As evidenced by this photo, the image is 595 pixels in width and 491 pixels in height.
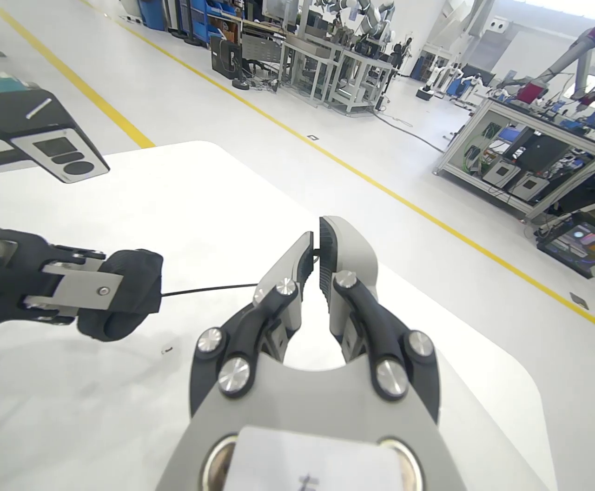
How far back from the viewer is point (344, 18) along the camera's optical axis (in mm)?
3500

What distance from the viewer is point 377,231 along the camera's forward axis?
5.517 feet

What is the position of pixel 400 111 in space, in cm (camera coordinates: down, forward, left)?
(-269.8, 473.7, -194.7)

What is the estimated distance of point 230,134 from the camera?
210.9 centimetres

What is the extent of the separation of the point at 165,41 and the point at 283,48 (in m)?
2.155

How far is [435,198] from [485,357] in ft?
7.535

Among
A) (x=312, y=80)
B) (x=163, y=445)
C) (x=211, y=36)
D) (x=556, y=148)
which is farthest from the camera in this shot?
(x=312, y=80)

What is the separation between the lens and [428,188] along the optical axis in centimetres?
247.9

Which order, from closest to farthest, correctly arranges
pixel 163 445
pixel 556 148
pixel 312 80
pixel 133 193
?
1. pixel 163 445
2. pixel 133 193
3. pixel 556 148
4. pixel 312 80

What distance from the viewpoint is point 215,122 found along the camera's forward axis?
2.183 m

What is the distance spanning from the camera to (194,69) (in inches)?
120.69

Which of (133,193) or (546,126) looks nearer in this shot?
(133,193)

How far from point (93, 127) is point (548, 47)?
26.489 ft

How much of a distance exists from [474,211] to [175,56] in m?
4.837

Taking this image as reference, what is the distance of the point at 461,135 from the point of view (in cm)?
255.6

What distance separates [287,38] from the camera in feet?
10.927

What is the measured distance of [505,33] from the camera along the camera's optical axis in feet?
16.092

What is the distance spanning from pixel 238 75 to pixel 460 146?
3400mm

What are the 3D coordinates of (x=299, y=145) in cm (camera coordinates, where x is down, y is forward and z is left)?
(-95.0, 234.6, 18.6)

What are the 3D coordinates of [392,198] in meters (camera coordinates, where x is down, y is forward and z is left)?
(-0.310, 2.084, -0.771)

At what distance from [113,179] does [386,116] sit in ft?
15.758

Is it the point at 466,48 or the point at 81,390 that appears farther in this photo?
the point at 466,48

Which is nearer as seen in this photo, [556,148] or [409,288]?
[409,288]
